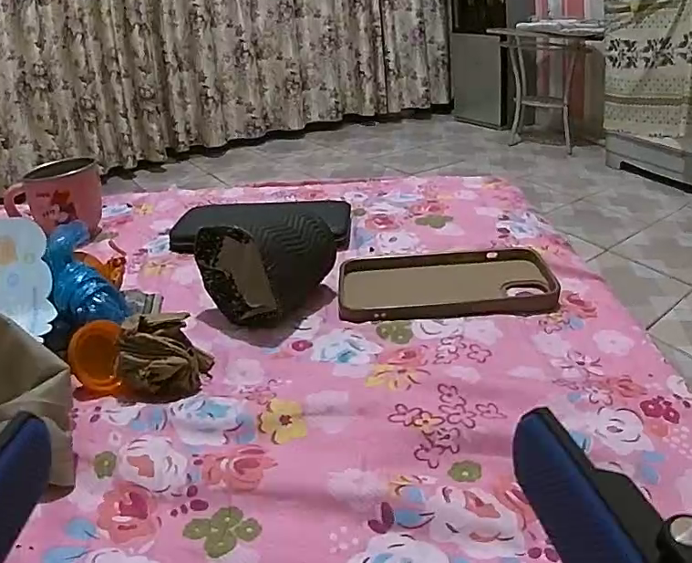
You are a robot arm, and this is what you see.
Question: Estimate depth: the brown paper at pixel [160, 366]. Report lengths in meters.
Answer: 0.282

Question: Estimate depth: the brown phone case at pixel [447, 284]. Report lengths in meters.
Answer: 0.383

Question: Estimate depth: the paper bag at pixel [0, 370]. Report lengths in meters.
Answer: 0.225

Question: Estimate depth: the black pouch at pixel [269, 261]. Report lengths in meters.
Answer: 0.337

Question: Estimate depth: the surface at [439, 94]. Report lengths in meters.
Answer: 3.079

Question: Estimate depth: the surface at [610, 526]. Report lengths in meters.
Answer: 0.073

